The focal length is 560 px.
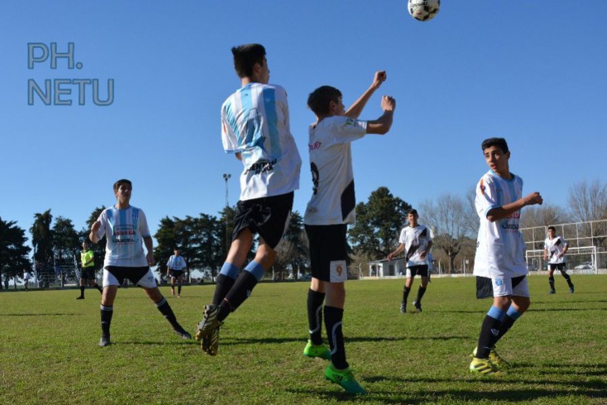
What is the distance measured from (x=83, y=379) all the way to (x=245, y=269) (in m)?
2.05

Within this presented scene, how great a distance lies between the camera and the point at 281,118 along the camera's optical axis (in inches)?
172

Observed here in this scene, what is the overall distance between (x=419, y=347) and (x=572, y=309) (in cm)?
680

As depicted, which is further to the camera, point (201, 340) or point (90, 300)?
point (90, 300)

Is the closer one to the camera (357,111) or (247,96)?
(247,96)

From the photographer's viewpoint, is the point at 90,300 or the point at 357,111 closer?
the point at 357,111

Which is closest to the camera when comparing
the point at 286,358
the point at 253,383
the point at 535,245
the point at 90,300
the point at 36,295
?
the point at 253,383

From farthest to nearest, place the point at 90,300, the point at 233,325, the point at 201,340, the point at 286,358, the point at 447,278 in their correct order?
the point at 447,278
the point at 90,300
the point at 233,325
the point at 286,358
the point at 201,340

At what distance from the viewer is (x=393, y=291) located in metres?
24.6

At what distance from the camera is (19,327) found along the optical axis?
11.2m

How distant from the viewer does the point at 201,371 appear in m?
5.45

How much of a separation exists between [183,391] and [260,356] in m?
1.85

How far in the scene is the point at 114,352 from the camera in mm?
7055

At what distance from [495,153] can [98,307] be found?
15425 millimetres

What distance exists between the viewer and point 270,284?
173ft

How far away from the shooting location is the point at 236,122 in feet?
14.8

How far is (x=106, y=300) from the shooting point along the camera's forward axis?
27.0 feet

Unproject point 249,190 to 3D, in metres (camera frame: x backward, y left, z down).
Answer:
(-4.36, 0.42, -0.10)

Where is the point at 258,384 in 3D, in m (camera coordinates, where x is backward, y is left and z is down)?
(-4.78, 0.38, 1.54)

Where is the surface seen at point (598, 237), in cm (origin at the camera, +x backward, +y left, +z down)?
(-5481, -2875, 338)

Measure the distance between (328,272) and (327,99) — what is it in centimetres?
150

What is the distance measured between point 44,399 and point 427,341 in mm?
4574

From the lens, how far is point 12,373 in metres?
5.57
